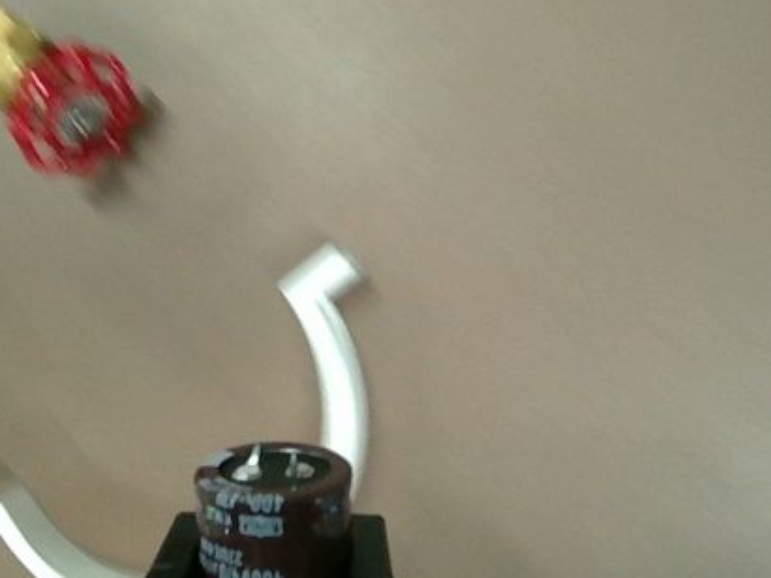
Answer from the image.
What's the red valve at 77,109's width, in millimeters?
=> 45 mm
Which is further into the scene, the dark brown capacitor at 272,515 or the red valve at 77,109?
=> the red valve
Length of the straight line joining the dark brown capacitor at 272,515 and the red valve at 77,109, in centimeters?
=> 19.4 cm
